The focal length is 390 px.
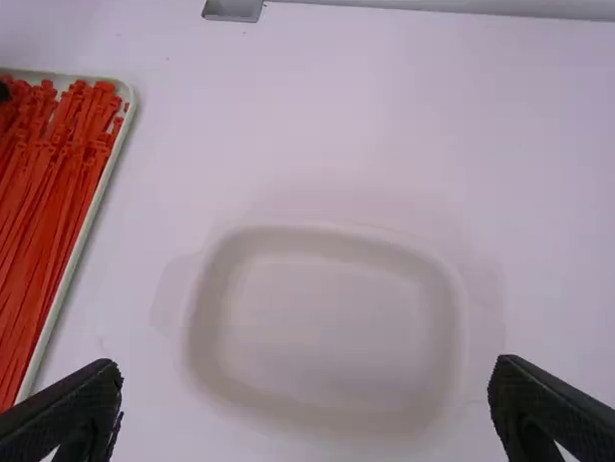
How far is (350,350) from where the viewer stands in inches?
11.37

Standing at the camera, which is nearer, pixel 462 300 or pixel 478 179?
pixel 462 300

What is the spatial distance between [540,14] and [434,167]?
0.215 meters

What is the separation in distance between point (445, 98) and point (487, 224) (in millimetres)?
128

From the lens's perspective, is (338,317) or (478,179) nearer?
(338,317)

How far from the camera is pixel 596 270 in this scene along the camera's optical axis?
29.8cm

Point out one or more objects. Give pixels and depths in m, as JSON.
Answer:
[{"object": "white empty dish", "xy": [325, 332], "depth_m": 0.295}]

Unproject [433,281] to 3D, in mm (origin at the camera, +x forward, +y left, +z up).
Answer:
(283, -91, -37)

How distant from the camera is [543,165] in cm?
33.2

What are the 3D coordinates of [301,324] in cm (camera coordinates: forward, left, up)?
(29.8, 0.5, -7.2)

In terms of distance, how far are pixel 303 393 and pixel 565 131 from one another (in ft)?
1.028

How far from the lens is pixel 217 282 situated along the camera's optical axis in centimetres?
29.8

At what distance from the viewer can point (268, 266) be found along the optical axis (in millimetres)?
316

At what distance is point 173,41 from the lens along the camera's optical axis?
0.417 m

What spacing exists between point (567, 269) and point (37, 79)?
53.1cm

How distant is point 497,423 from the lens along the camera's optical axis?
9.1cm

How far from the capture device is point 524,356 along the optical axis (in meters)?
0.280
